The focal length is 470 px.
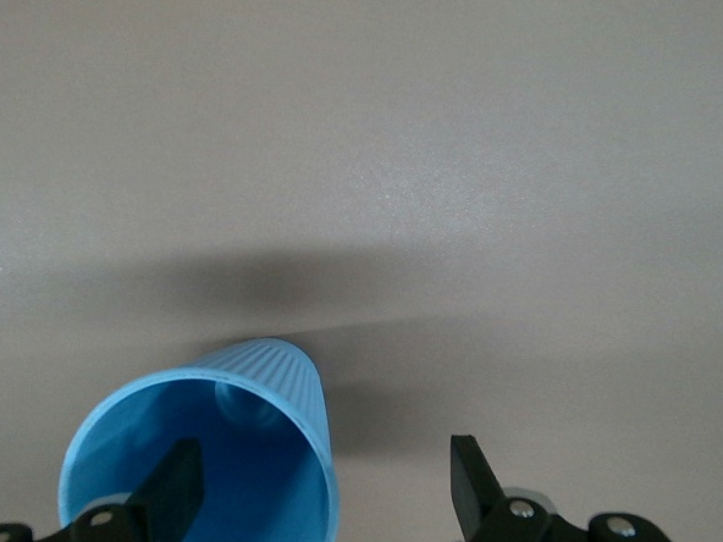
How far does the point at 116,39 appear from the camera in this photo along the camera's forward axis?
0.229m

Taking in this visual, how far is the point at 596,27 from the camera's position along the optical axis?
0.228 metres

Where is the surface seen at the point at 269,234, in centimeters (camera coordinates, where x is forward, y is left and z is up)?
(23.6, 4.6, 1.8)

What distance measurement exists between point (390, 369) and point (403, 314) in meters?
0.029

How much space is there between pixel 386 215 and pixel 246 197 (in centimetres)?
7.0

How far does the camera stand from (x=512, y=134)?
23.3cm

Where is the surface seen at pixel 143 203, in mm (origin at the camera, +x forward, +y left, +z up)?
(235, 109, 34)

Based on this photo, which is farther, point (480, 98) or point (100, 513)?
point (480, 98)

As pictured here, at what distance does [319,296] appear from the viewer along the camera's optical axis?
9.39 inches

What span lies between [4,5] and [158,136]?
9.5 cm

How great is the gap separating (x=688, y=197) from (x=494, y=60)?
0.387ft

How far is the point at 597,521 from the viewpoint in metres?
0.100

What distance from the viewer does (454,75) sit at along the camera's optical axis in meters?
0.230

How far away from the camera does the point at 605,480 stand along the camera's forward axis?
0.246m

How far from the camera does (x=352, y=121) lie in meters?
0.232

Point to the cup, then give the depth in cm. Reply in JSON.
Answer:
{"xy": [257, 386], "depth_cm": 13.5}

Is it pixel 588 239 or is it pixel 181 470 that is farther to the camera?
pixel 588 239
